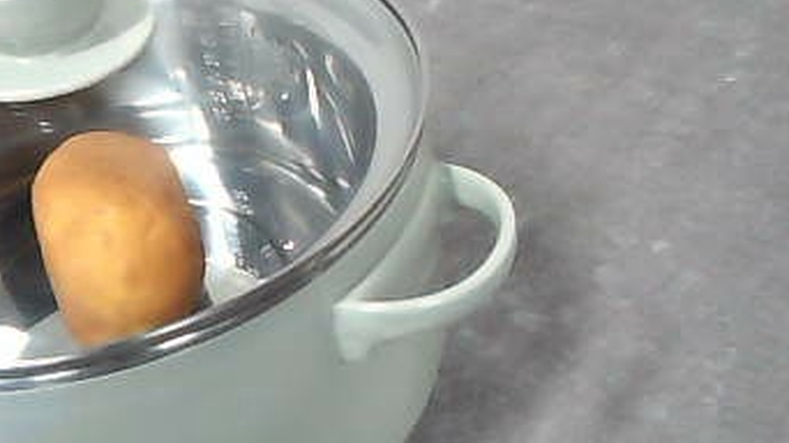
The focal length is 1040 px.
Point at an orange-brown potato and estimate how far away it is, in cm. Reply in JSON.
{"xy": [114, 218], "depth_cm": 34.7}
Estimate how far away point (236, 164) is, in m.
0.424
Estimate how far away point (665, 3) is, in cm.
60.0
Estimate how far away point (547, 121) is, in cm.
53.8
